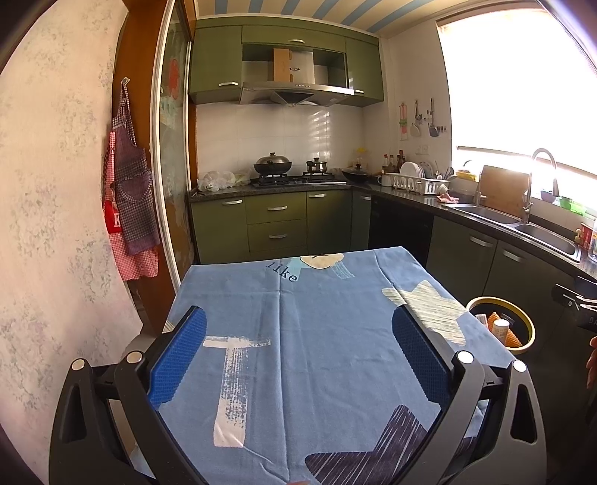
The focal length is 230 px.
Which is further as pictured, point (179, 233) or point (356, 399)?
point (179, 233)

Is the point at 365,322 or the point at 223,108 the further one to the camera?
the point at 223,108

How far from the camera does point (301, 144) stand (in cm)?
209.3

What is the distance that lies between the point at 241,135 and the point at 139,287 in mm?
1562

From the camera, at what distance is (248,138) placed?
194.0cm

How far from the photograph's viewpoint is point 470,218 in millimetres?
804

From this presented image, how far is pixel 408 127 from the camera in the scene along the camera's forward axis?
1.661 metres

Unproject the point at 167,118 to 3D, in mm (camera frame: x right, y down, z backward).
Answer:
(-731, -726, -1013)

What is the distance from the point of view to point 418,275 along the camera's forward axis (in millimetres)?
549

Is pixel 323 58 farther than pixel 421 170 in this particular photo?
Yes

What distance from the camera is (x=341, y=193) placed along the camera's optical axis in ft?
5.893

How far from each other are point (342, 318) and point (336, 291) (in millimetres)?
94

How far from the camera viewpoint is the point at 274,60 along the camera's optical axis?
1.476 metres

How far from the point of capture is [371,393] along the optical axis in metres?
0.254

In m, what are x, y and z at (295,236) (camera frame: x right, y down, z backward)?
(-0.003, -0.075, -1.822)

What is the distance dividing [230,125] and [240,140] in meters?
0.184

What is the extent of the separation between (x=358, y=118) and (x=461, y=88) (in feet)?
4.084
